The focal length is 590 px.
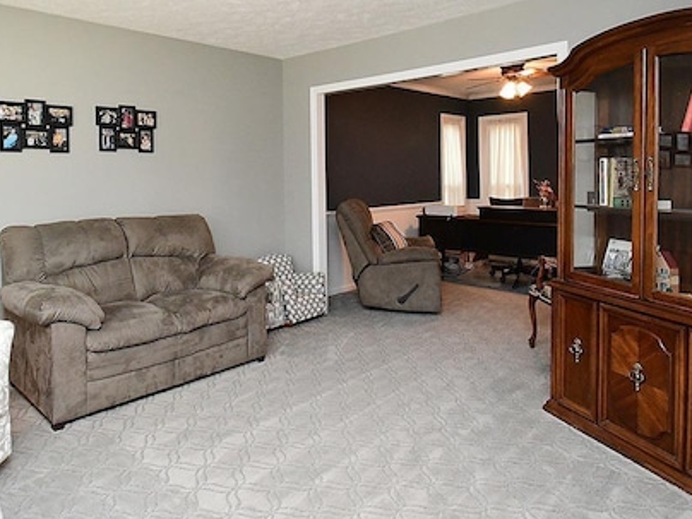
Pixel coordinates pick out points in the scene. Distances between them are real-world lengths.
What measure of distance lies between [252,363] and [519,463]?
2035mm

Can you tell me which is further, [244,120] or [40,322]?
[244,120]

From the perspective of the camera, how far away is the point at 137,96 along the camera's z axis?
15.0 ft

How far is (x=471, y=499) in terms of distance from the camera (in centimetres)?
264

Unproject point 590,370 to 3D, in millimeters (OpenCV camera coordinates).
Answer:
(1250, 573, 3330)

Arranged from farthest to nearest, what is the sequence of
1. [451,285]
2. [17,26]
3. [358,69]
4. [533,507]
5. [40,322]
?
1. [451,285]
2. [358,69]
3. [17,26]
4. [40,322]
5. [533,507]

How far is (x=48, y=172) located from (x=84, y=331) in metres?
1.48

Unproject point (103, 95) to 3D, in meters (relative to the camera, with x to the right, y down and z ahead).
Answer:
(-1.87, -1.27, 4.34)

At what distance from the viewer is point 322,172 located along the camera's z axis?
5858 millimetres

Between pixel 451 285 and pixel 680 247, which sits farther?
pixel 451 285

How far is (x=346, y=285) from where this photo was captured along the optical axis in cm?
704

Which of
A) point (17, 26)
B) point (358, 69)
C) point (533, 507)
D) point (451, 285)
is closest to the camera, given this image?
point (533, 507)

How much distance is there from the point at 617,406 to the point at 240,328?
2.33 meters

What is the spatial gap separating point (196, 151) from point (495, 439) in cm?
337

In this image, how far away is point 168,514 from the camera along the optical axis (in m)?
2.40

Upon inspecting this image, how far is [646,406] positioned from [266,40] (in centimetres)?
386

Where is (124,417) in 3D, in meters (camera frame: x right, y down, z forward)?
(-1.29, 0.91, 3.35)

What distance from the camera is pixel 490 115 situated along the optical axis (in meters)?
9.39

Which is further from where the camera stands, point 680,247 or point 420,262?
point 420,262

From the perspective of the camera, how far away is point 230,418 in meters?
3.37

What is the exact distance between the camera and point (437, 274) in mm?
5981

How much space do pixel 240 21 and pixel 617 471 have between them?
12.1 feet

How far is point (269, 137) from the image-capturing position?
19.1 ft
